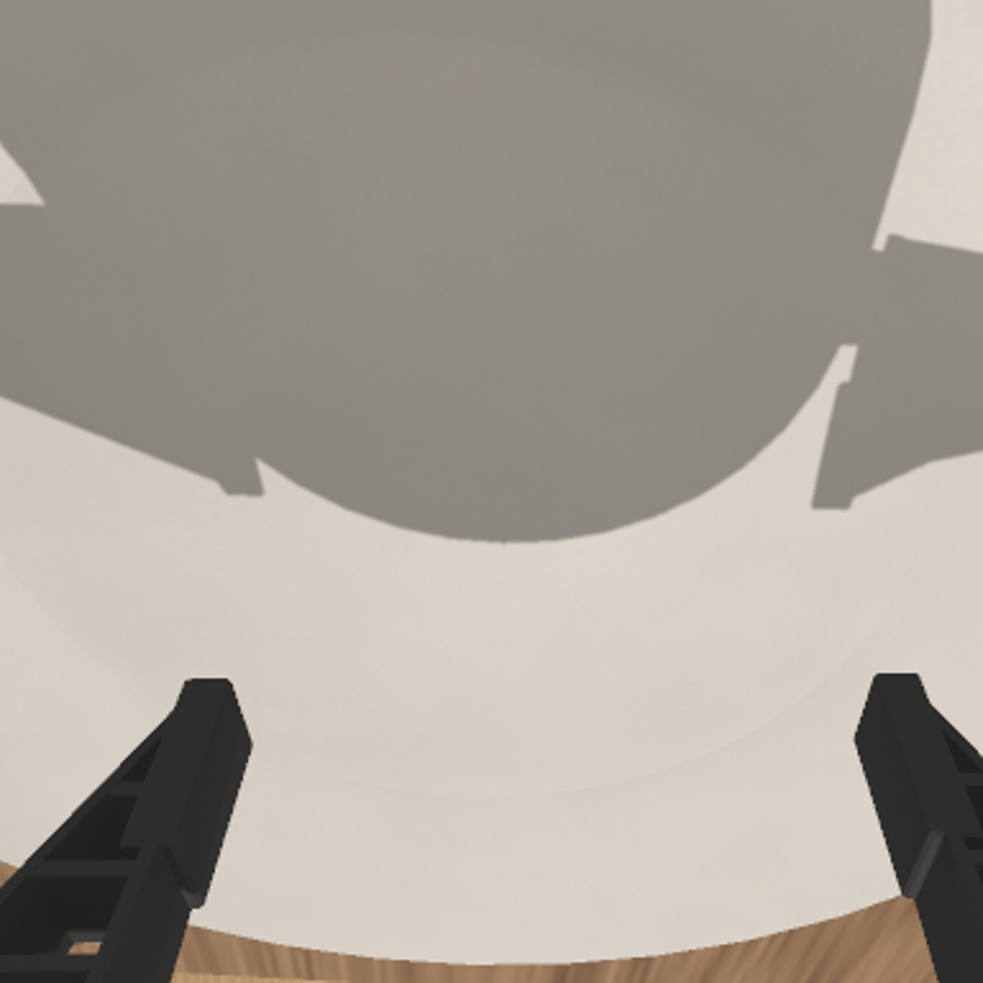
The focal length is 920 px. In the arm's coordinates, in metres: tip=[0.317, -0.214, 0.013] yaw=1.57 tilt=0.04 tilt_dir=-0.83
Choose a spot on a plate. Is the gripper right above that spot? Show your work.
Plate: at (567, 433)
Going straight down, the gripper lands at: (561, 526)
Error right in the picture ≈ 0.000 m
Error up in the picture ≈ 0.018 m
Picture right, in the arm's axes = (cos(yaw), sin(yaw)) = (cos(1.57), sin(1.57)) = (0.001, 1.000)
Picture up, in the arm's axes = (-sin(yaw), cos(yaw)) = (-1.000, 0.001)
Move = error right · picture right + error up · picture up = 0.000 · (0.001, 1.000) + 0.018 · (-1.000, 0.001) = (-0.018, 0.000) m
Goal = tip + move = (0.317, -0.214) + (-0.018, 0.000) = (0.299, -0.214) m
Length of the move = √((-0.018)² + 0.000²) = 0.018 m
Lined up (within 0.02 m)? 0.018 < 0.02, so yes
